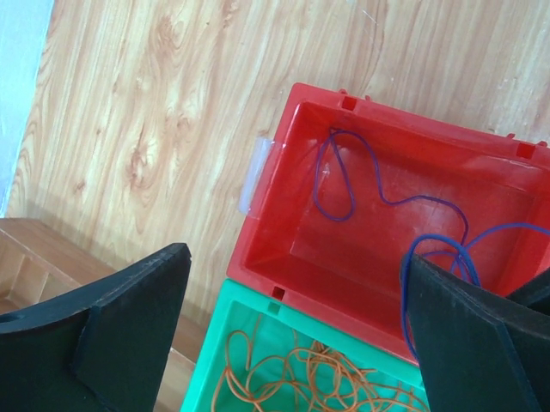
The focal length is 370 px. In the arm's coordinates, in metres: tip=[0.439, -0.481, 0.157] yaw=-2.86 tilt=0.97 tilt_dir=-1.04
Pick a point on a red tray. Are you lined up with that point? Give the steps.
Red tray: pixel (320, 262)
Where the gripper would land if lowered vertically: (354, 245)
Offset right in the image ≈ -0.026 m
Offset up in the image ≈ -0.013 m
Image right, in the arm's axes = (cos(yaw), sin(yaw)) = (cos(-2.86), sin(-2.86)) = (-0.961, -0.278)
Image up, in the arm's axes = (-sin(yaw), cos(yaw)) = (0.278, -0.961)
Move = offset right × image right + offset up × image up = -0.026 × (-0.961, -0.278) + (-0.013) × (0.278, -0.961) = (0.021, 0.020) m
Target = tip + move = (0.439, -0.481) + (0.021, 0.020) = (0.460, -0.461) m
Distance to move = √(0.021² + 0.020²) = 0.029 m
Lined up (within 0.02 m)? 0.029 ≥ 0.02, so no
